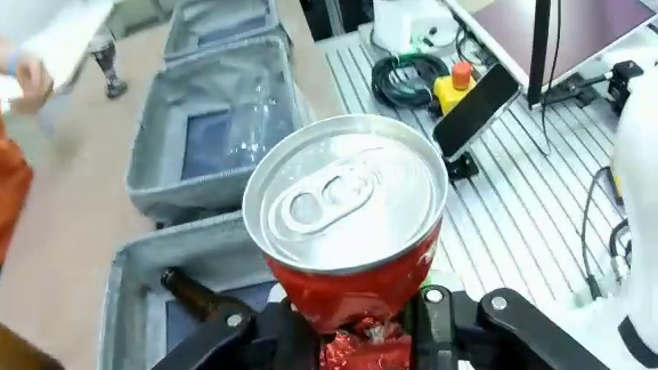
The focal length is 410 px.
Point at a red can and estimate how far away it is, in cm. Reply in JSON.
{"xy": [344, 201], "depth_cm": 9.5}
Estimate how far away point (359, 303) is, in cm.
9.1
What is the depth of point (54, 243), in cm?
56.2
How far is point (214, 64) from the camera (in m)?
0.658
